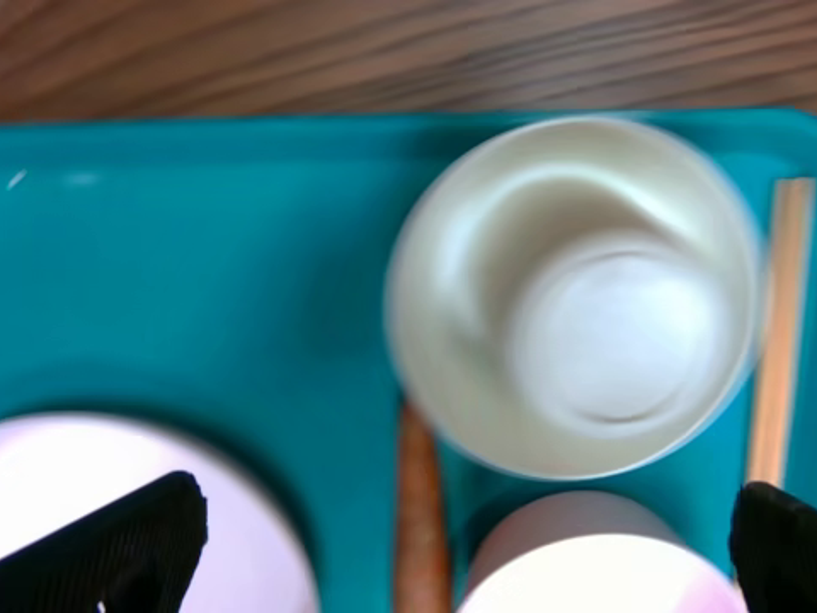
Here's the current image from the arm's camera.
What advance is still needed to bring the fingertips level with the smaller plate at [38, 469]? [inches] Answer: 4.3 inches
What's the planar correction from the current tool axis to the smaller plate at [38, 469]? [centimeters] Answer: 18.4 centimeters to the left and 9.3 centimeters down
